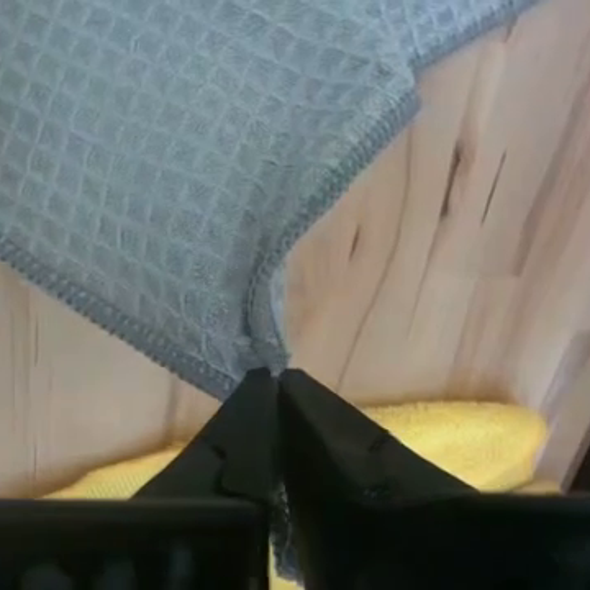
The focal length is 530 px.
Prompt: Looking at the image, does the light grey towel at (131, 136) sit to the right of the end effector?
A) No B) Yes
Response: A)

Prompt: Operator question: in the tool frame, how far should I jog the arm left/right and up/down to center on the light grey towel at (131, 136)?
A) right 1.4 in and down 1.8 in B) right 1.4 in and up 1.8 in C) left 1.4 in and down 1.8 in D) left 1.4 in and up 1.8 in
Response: D)

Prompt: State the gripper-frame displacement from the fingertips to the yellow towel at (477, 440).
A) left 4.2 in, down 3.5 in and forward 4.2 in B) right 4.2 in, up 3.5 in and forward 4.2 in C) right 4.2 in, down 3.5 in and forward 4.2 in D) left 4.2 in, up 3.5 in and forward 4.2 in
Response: C)

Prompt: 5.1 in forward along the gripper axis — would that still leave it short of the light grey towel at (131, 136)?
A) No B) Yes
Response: A)

